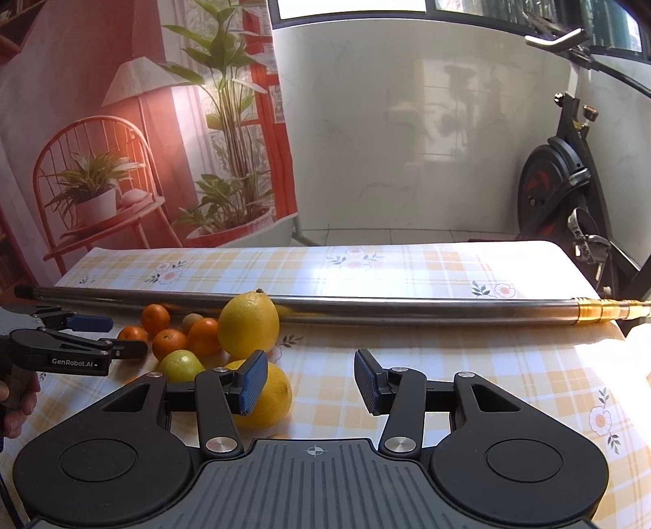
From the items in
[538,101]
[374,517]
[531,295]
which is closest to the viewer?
[374,517]

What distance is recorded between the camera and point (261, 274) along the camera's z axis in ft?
1.288

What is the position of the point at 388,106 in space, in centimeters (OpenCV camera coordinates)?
(30.7, -71.9, 105.3)

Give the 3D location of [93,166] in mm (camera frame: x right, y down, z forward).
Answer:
(-654, -352, 680)

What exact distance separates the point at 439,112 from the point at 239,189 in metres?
0.862

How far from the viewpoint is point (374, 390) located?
98mm

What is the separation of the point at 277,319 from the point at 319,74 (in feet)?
3.753

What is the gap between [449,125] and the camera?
1.045 metres

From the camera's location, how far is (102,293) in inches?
14.08

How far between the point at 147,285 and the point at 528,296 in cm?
51.6

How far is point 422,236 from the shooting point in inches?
52.75

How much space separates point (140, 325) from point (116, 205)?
0.666 m

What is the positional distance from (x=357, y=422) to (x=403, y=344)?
8.9 centimetres

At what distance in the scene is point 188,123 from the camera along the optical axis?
2.642 feet

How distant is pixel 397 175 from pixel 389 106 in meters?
0.310

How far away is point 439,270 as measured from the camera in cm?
35.5

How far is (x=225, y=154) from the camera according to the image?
93.0 cm

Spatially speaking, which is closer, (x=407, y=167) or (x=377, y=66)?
(x=377, y=66)

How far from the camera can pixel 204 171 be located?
918mm

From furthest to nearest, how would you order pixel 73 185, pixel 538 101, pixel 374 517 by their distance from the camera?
pixel 538 101 > pixel 73 185 > pixel 374 517

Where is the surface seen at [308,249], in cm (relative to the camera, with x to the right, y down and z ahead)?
(-0.7, -5.0, 43.6)

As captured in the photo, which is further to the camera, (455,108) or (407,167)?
(407,167)
